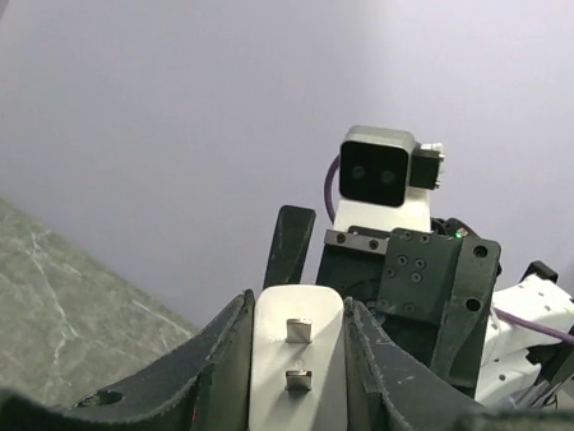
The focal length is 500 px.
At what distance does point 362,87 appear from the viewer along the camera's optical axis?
2.401 feet

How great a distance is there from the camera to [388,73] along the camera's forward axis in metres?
0.723

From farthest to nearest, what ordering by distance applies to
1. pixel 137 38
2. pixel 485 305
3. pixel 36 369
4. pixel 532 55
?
pixel 137 38 > pixel 532 55 > pixel 36 369 > pixel 485 305

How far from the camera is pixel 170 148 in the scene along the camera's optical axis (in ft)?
2.590

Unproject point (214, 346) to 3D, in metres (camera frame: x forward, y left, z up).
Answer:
(0.101, 0.015, -0.027)

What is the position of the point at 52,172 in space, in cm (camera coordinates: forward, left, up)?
(82.7, 37.2, 6.7)

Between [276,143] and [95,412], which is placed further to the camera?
[276,143]

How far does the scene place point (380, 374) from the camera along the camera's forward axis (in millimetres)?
86

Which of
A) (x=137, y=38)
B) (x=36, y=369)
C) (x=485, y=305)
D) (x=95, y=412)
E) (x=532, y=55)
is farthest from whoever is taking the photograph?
(x=137, y=38)

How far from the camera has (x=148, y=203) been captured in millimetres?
810

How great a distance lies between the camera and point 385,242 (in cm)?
29.1

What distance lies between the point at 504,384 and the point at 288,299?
439 mm

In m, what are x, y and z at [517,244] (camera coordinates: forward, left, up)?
(0.745, -0.356, -0.044)

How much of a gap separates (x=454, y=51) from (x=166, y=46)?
16.46 inches

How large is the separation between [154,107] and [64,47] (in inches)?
6.36

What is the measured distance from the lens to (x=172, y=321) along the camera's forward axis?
77.8 cm

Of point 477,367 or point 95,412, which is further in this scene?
point 477,367

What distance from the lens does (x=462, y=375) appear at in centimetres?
23.9

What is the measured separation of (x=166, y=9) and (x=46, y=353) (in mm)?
499

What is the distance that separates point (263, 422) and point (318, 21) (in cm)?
68.9

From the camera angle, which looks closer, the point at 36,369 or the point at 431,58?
the point at 36,369

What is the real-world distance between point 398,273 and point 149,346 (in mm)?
512

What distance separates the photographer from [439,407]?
6.8cm
